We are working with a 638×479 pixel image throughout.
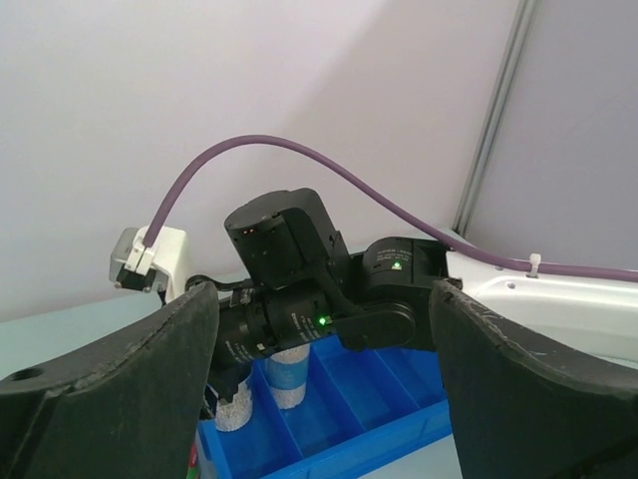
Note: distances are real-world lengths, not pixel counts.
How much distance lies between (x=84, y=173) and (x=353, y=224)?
53.0 centimetres

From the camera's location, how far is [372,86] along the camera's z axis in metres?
0.798

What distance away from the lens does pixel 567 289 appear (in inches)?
11.21

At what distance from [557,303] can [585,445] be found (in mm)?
251

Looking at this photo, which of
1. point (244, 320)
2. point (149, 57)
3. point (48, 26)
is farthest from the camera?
point (149, 57)

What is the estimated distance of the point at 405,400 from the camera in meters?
0.568

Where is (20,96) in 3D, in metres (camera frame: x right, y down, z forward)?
(-0.383, -0.184, 0.554)

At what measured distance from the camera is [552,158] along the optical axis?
89.0 cm

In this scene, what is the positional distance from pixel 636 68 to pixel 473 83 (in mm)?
292

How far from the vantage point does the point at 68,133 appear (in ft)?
1.972

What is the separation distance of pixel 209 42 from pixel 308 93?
18.7cm

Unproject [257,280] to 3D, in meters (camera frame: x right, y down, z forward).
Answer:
(-0.045, 0.031, 0.319)

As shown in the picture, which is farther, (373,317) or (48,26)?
(48,26)

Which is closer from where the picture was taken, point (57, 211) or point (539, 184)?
point (57, 211)

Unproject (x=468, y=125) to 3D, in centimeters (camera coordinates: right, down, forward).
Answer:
(34.1, -26.0, 97.0)

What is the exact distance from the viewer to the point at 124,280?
29.3 centimetres

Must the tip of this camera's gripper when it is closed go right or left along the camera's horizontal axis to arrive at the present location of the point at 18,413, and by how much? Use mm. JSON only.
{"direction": "left", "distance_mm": 38}

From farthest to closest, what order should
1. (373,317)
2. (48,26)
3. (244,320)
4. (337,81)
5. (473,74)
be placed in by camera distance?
(473,74) → (337,81) → (48,26) → (244,320) → (373,317)

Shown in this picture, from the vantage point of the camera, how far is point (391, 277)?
304mm

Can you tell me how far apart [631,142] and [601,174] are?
76 millimetres

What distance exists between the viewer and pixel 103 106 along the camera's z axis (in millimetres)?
605

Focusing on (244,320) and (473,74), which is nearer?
(244,320)

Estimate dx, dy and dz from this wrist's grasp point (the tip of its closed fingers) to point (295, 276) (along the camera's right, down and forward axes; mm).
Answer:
(-19, 9, 163)

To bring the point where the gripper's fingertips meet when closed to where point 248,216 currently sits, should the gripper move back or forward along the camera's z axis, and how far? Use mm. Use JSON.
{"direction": "forward", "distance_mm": 154}

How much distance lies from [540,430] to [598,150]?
2.987 feet

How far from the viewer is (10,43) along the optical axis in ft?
1.713

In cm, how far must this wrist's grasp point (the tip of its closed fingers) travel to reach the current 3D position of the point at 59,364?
8.6
